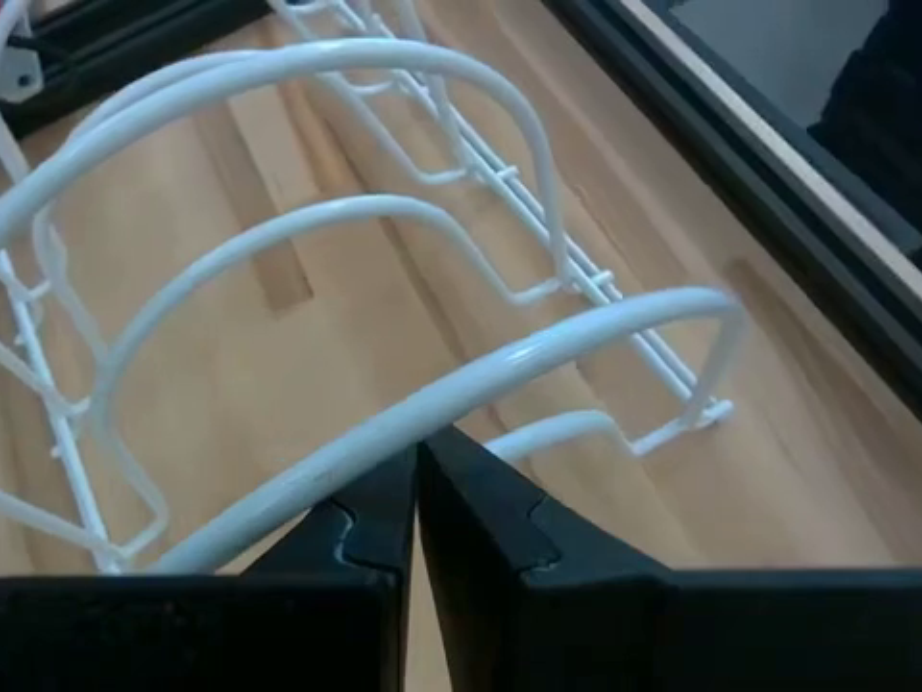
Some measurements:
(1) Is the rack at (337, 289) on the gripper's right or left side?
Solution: Left
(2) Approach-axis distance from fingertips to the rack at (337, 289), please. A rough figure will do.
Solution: 19 cm
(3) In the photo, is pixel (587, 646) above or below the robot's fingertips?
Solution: Below
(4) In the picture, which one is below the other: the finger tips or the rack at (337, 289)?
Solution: The finger tips
